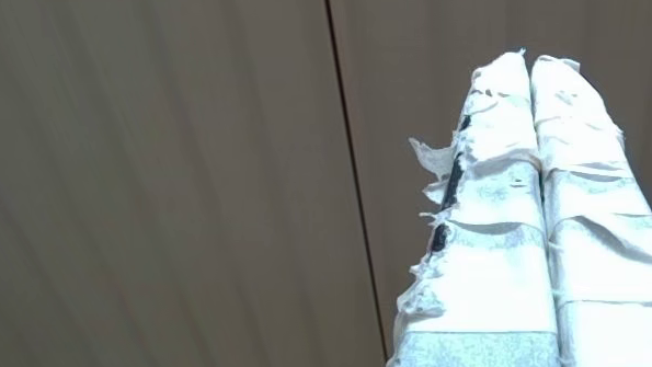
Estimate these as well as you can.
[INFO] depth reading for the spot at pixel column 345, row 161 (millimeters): 469
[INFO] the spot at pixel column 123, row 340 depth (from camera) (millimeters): 604
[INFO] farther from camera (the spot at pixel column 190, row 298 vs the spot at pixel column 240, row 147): spot at pixel column 190, row 298
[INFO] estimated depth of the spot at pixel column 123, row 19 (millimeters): 412
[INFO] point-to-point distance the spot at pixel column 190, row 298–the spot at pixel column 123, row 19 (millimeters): 232
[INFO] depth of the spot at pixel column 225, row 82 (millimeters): 435
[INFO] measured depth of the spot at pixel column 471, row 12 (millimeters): 392
